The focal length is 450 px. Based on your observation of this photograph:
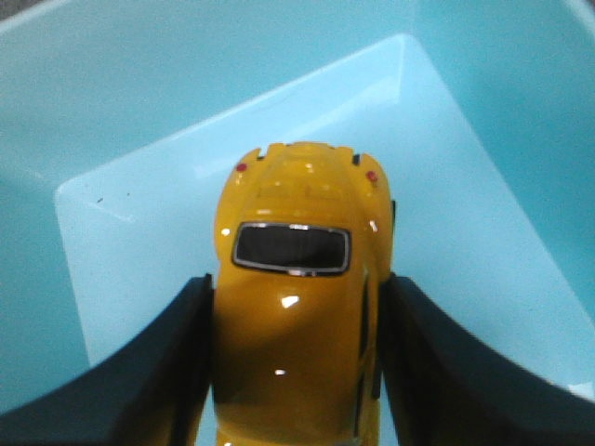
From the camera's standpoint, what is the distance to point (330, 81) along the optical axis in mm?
245

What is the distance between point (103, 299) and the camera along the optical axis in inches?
9.27

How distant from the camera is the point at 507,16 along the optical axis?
165 mm

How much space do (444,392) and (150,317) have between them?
0.183 m

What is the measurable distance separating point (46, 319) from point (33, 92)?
97 mm

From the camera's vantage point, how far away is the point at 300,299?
3.98 inches

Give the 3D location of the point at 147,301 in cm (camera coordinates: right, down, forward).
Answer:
(-7.6, 5.0, 23.1)

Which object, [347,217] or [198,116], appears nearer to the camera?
[347,217]

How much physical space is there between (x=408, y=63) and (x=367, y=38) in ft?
0.087

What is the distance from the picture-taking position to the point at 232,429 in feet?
0.346

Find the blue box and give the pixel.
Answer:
[483,241]

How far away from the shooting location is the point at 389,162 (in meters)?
0.229

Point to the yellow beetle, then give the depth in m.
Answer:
(295,307), 0.101 m

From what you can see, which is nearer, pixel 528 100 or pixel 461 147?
pixel 528 100

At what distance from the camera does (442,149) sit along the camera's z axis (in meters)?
0.226

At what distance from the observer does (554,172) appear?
18.1cm

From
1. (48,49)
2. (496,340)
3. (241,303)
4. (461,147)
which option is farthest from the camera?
(461,147)

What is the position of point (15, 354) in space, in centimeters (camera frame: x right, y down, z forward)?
(-10.9, 5.9, 17.8)

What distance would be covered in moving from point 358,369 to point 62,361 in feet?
0.506
